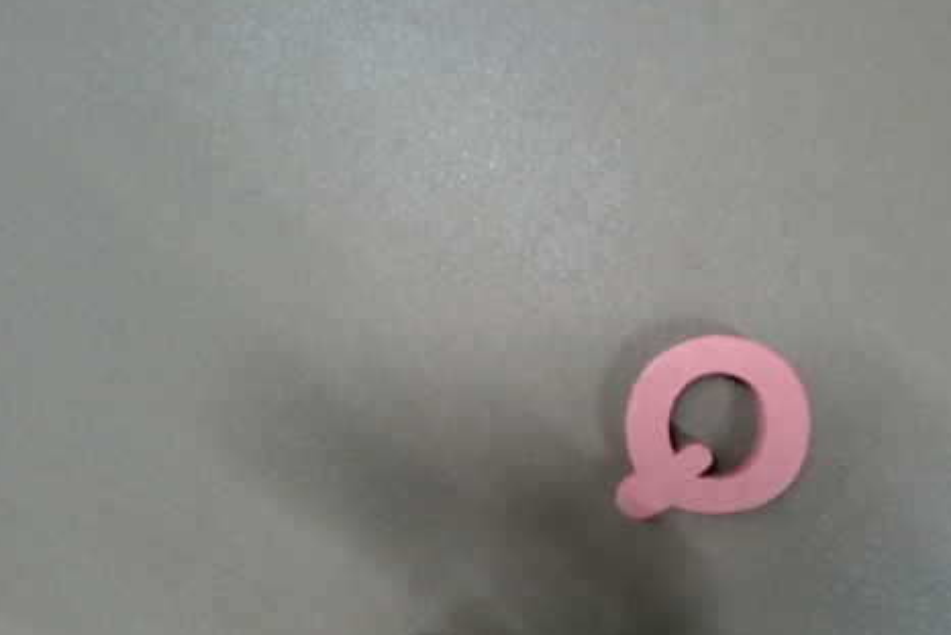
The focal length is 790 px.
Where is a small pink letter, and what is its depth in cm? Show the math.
Position in the image: (668, 476)
Endpoints: (625, 426), (809, 426)
Apparent size = 809 - 625 = 184 px
True size ~ 3.3 cm
Depth = focal length * true size / apparent size = 790 * 3.3 / 184 = 14.2 cm
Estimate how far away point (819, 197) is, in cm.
14.3
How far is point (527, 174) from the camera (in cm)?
14.4
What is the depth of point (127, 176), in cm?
14.6
